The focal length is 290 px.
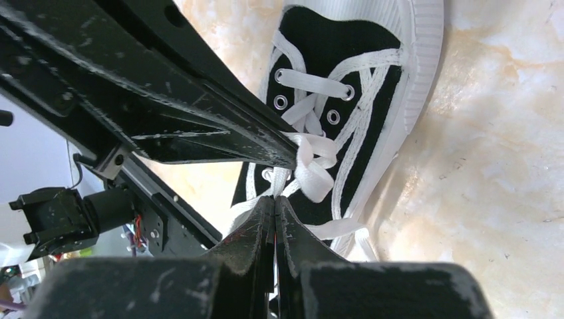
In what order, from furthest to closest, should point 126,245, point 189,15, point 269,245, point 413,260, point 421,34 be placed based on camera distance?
point 126,245, point 189,15, point 413,260, point 421,34, point 269,245

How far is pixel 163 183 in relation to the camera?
41.4 centimetres

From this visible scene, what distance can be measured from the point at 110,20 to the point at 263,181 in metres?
0.11

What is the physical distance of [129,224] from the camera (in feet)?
1.69

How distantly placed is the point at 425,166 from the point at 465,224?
42 millimetres

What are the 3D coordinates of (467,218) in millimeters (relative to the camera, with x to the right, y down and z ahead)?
(111, 34, 172)

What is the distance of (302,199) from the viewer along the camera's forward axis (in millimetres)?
174

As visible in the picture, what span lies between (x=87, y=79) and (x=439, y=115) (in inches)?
6.97

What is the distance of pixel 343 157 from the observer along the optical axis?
6.37 inches

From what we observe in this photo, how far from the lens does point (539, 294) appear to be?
158 mm

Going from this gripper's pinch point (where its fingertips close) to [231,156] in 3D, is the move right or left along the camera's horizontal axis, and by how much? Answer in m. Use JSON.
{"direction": "left", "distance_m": 0.022}

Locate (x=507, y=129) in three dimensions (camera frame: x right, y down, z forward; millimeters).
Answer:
(118, -17, 149)

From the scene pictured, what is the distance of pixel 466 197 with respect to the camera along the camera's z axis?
16.9cm

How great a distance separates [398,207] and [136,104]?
0.17m

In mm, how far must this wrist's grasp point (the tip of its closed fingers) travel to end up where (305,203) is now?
31

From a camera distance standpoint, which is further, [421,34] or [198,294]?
[421,34]

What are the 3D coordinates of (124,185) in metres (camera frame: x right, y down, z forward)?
(-0.259, 0.039, 0.468)

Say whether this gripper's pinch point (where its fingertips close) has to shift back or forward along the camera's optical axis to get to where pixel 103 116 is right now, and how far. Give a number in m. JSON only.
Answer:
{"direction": "back", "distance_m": 0.028}

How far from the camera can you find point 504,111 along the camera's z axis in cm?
14.8

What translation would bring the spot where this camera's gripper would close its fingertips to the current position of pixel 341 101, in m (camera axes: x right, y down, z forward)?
(0.036, -0.053, 0.009)

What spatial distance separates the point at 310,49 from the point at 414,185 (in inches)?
4.28

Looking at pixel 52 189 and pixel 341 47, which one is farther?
pixel 52 189

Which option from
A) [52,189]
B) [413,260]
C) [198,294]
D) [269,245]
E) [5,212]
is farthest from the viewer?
[52,189]

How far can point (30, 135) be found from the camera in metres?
0.59

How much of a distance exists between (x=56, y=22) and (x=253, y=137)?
0.07m

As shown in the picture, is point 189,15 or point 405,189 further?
point 189,15

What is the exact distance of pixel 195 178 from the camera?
350mm
